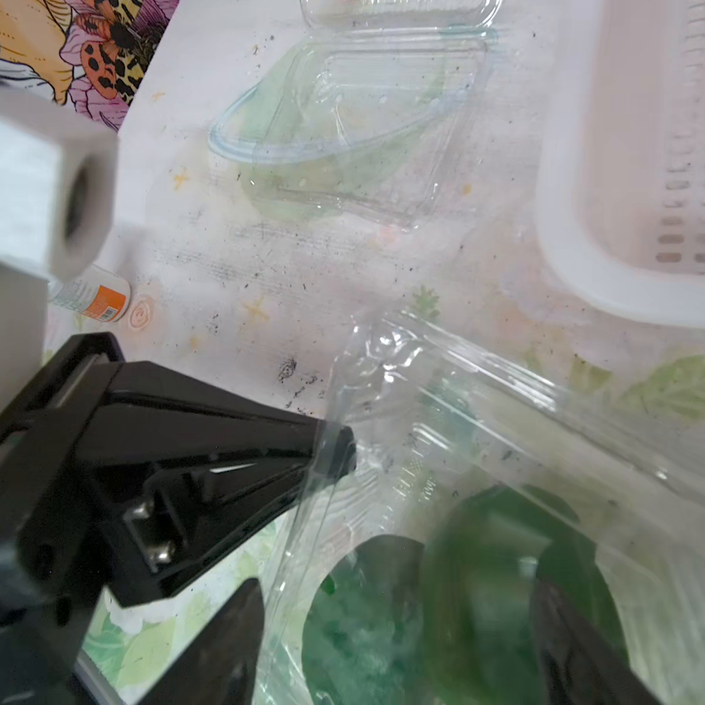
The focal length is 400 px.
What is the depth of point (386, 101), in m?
0.30
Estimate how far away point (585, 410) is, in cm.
20.2
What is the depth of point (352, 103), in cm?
31.6
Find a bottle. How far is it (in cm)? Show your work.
Location: (96, 295)
Opposite edges: (81, 313), (98, 266)
Apparent span = √((98 − 81)² + (313 − 266)²) = 50 px
Physical span ≈ 4.1 cm
Distance = focal length × physical span / apparent span = 400 × 4.1 / 50 = 32.8 cm
